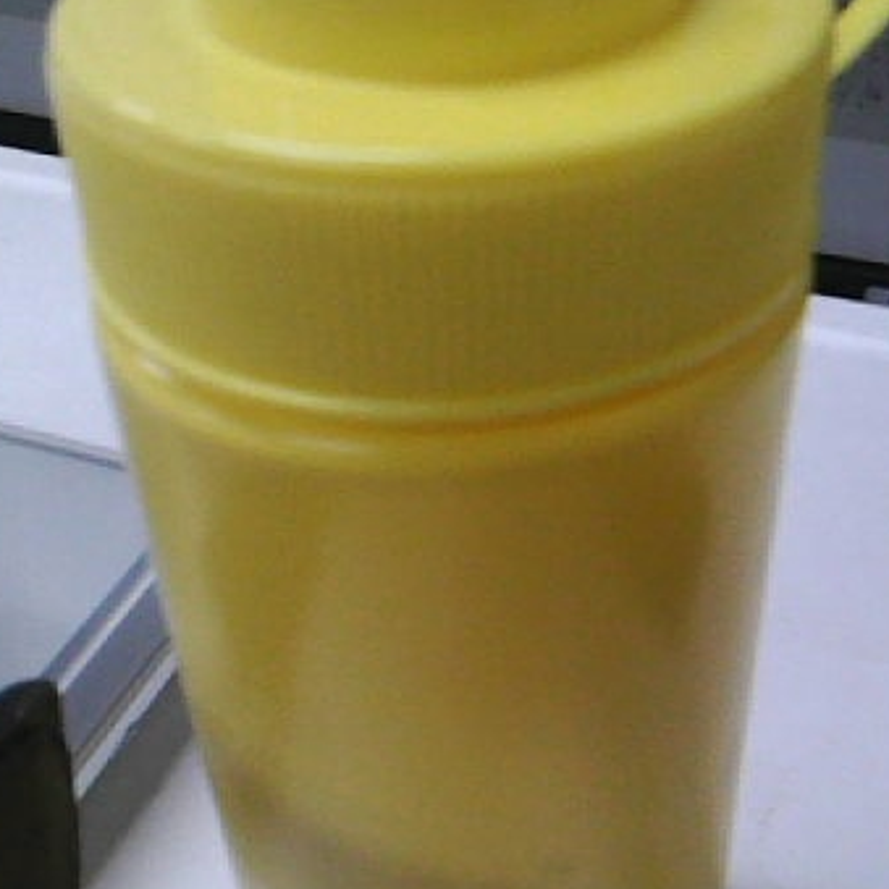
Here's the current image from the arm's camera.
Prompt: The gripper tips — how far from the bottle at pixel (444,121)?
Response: I estimate 61 mm.

